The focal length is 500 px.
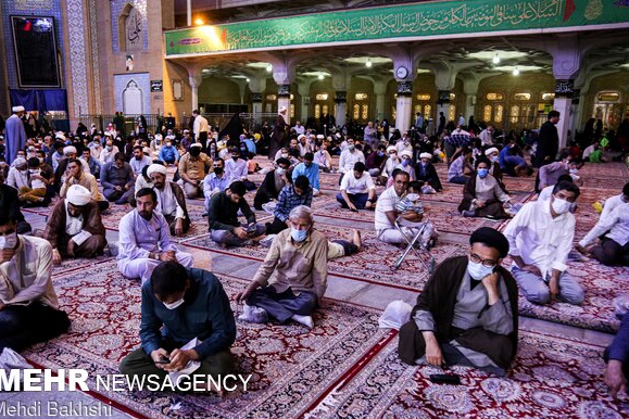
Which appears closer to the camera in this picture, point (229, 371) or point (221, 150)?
point (229, 371)

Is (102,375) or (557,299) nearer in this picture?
(102,375)

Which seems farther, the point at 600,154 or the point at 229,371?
the point at 600,154

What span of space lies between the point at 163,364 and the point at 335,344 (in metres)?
0.96

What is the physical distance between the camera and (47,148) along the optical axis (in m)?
9.28

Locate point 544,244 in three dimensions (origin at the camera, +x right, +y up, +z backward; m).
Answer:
(1.51, -0.23, -3.33)

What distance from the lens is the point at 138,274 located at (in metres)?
3.47

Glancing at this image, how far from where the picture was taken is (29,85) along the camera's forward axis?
16220 mm

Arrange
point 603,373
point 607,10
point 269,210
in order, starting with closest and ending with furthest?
point 603,373, point 269,210, point 607,10

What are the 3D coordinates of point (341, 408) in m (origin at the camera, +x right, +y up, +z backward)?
(0.11, -0.82, -2.07)

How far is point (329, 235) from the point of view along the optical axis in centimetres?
502

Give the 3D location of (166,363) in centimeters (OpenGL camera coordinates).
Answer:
(-60, -62, -202)

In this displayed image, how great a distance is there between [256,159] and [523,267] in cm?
963

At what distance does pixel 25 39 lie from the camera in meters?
16.0

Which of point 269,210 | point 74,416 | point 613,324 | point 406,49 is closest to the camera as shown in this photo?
point 74,416

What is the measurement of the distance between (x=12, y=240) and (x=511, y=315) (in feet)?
7.92

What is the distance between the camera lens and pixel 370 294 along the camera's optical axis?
134 inches

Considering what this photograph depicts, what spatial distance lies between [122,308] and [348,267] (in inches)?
68.1

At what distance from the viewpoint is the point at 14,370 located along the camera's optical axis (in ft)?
7.16

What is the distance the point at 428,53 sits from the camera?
12382mm

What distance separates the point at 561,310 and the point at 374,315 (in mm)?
1141

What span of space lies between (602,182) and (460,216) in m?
4.27

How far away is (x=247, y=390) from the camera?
2.18 m
